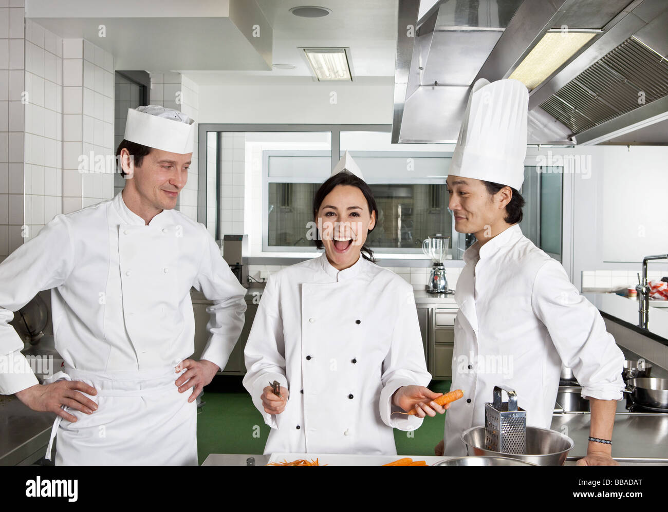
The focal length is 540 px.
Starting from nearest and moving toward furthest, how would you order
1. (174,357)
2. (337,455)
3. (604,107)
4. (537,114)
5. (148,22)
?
(337,455) → (174,357) → (604,107) → (537,114) → (148,22)

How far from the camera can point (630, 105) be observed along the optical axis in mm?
1857

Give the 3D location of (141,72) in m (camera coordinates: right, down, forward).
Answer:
(-1.63, -1.56, 4.56)

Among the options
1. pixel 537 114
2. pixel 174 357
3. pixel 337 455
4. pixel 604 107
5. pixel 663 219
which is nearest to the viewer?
pixel 337 455

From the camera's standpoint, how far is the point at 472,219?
1.46 metres

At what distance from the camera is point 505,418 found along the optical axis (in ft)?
3.68

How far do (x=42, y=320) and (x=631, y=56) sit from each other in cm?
260

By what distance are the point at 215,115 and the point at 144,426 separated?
397cm

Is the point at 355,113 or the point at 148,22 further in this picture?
the point at 355,113

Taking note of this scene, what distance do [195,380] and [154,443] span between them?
211 millimetres

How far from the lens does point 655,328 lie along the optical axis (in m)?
2.49

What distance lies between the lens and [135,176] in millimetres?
1575

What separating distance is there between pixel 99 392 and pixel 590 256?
411 centimetres

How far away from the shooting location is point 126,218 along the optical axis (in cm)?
158

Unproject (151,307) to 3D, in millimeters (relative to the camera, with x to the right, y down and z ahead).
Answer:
(-526, 150, 1550)

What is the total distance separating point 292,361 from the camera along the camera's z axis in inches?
57.7

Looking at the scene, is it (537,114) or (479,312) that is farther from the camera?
(537,114)

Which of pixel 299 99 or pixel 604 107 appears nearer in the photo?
pixel 604 107

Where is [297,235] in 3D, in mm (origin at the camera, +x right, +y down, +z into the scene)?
(-356, -202, 5277)

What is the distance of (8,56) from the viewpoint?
111 inches

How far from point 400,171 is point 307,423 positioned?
159 inches

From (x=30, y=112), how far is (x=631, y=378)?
3160 millimetres

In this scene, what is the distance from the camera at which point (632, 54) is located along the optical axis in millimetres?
1542
